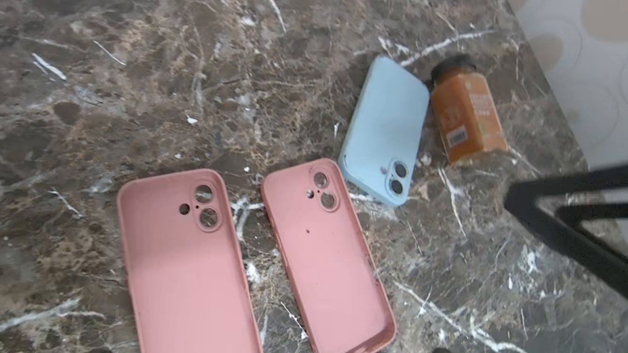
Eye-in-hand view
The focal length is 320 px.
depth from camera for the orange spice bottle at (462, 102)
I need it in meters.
0.328 meters.
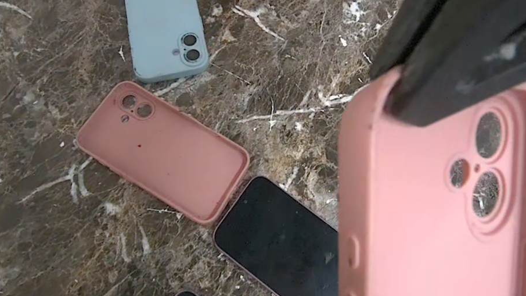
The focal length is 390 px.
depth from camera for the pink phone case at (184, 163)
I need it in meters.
0.363 meters.
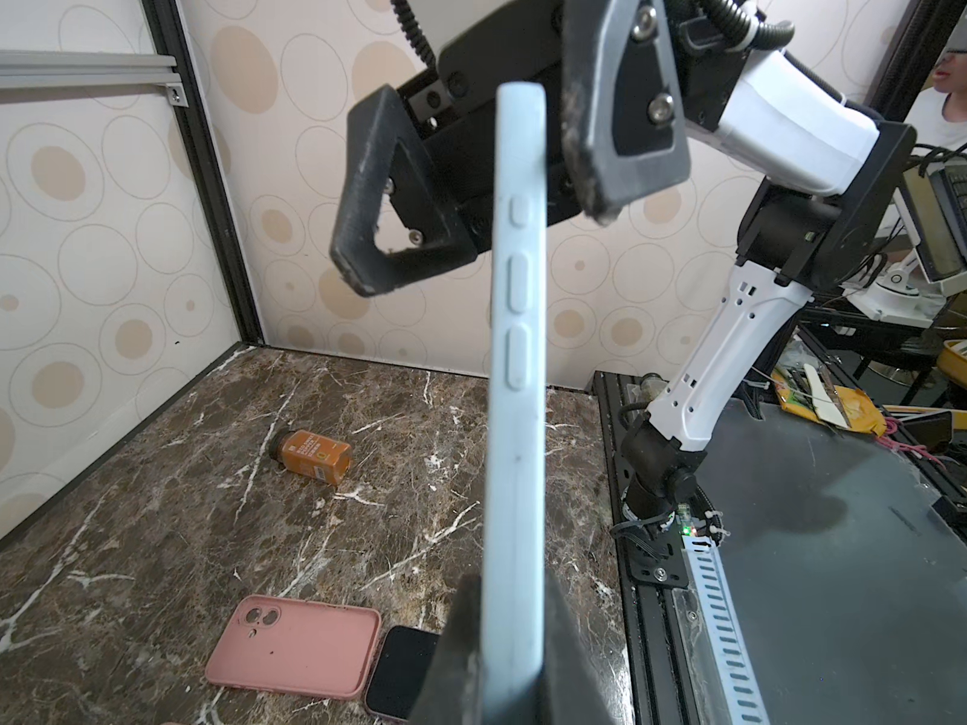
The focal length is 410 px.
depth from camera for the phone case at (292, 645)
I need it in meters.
0.405 meters.
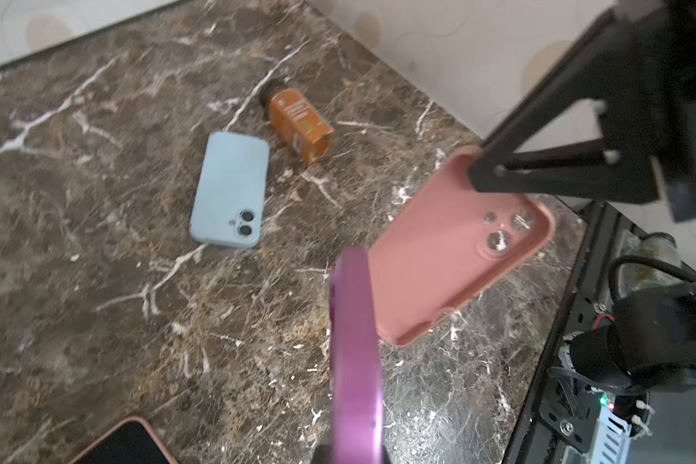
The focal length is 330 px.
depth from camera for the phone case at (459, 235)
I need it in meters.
0.210 meters.
